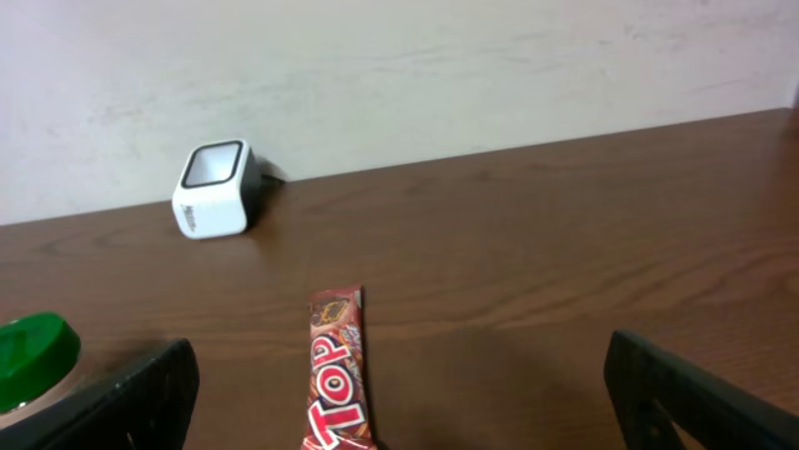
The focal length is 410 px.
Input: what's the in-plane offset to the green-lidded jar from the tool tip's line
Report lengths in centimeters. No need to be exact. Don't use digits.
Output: left by twenty-one centimetres and down by eleven centimetres
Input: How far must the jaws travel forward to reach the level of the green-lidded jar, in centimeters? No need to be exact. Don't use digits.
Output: eleven centimetres
